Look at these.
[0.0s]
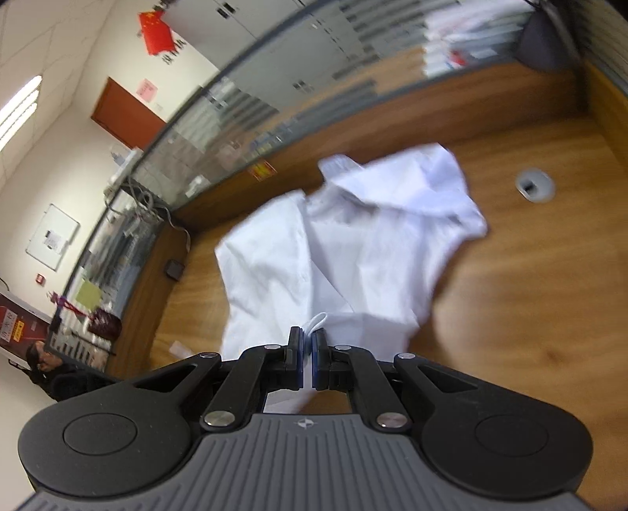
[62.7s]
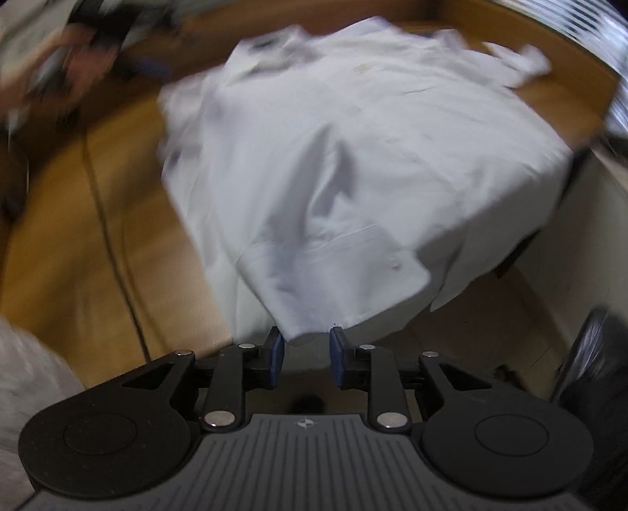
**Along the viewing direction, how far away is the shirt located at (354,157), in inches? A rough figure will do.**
11 inches

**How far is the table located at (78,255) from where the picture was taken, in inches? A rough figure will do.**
11 inches

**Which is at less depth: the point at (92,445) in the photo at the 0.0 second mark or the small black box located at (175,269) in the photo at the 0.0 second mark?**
the point at (92,445) in the photo at the 0.0 second mark

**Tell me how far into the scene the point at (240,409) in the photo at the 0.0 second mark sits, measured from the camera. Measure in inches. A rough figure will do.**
2 inches

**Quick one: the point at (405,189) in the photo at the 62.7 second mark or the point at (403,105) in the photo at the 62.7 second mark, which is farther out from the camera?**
the point at (403,105) in the photo at the 62.7 second mark

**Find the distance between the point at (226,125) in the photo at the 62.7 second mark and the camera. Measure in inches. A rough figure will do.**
13 inches

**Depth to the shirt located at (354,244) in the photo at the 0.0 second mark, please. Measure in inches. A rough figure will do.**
18 inches

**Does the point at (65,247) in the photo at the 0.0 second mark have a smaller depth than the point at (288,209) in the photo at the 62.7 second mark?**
no

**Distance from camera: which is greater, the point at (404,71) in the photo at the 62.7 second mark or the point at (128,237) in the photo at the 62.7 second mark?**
the point at (404,71) in the photo at the 62.7 second mark

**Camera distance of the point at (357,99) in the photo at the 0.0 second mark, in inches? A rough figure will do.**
19 inches

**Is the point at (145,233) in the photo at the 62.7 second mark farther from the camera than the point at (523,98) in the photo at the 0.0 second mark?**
no

